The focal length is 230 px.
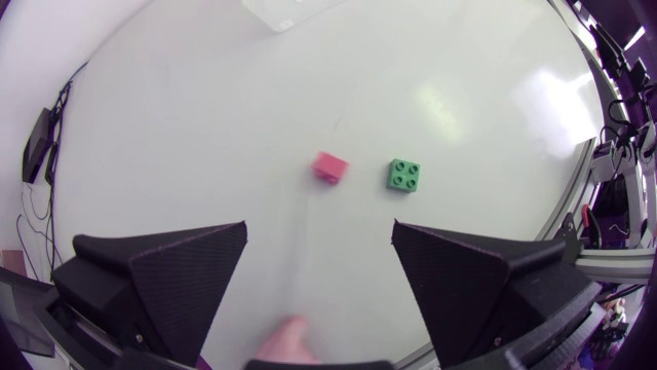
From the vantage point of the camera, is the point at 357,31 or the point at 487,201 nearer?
the point at 487,201

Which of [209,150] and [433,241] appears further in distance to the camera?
[209,150]

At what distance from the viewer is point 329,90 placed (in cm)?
28.8

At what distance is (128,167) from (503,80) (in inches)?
25.15

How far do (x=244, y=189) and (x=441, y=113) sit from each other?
27.3cm

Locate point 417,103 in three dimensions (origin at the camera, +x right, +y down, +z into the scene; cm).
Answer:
(13.0, -8.5, 28.1)

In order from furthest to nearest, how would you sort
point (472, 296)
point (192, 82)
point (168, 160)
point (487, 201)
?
point (192, 82) → point (168, 160) → point (487, 201) → point (472, 296)

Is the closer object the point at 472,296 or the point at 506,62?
the point at 472,296

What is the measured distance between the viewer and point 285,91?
0.29 meters

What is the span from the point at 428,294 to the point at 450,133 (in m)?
0.26

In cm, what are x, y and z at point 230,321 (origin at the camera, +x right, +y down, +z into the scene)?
(-11.3, 19.6, 23.6)

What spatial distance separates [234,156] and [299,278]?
16.5 centimetres

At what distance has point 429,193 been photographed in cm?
25.9

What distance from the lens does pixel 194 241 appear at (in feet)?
0.21

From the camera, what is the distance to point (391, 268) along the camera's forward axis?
0.800 feet

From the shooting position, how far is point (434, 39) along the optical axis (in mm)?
303

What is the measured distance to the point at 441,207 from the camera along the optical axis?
255 mm

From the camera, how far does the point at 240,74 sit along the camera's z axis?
0.30 m

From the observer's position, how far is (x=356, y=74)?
0.957 feet

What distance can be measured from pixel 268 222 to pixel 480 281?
239 millimetres

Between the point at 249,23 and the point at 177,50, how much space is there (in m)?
0.14

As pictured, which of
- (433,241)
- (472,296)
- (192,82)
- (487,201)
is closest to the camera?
(472,296)

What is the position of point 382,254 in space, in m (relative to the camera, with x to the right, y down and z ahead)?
(0.073, 0.100, 0.248)
